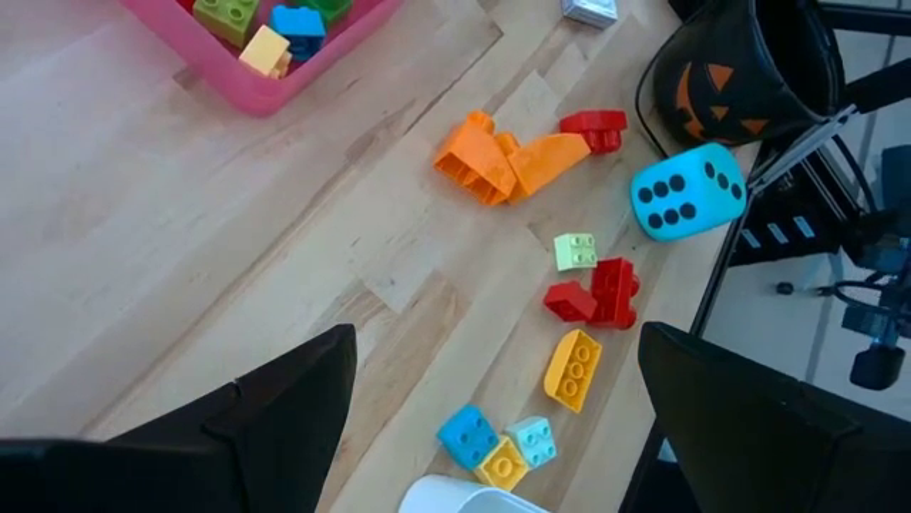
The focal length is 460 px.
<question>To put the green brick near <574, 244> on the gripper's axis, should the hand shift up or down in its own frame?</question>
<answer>down</answer>
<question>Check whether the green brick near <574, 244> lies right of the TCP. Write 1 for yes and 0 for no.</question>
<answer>1</answer>
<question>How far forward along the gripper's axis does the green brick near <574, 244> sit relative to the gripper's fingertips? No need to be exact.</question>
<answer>0.30 m</answer>
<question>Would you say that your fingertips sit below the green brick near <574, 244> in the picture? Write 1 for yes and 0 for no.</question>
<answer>1</answer>
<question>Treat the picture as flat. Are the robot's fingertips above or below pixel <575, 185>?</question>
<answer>below</answer>
